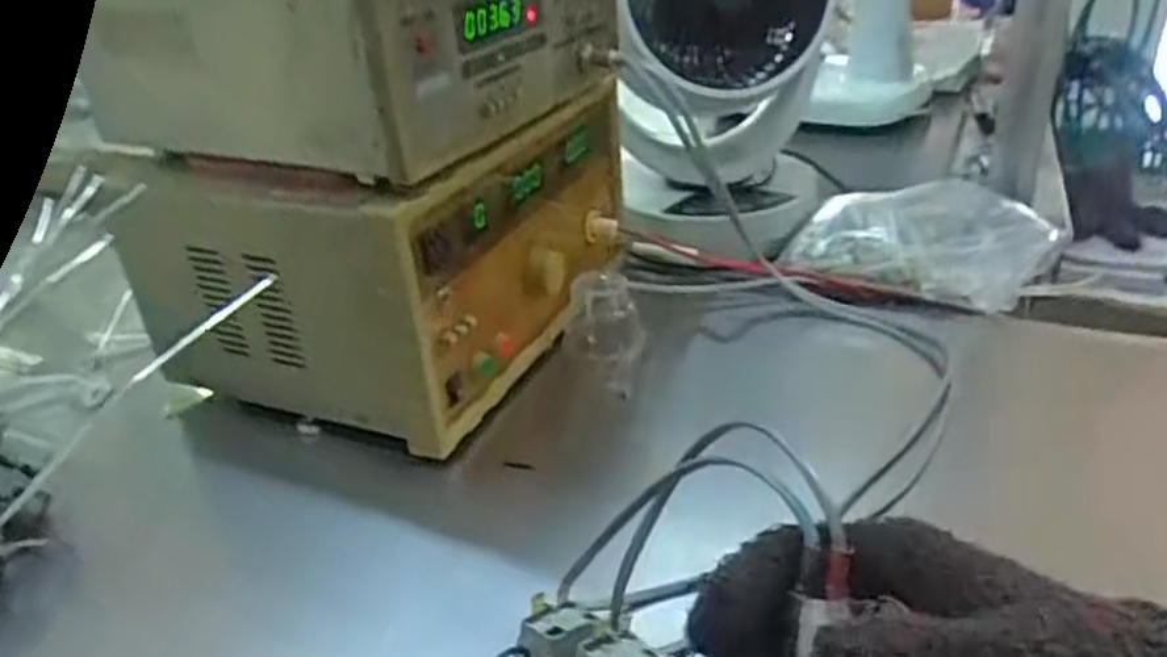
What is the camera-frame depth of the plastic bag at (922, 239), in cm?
72.4
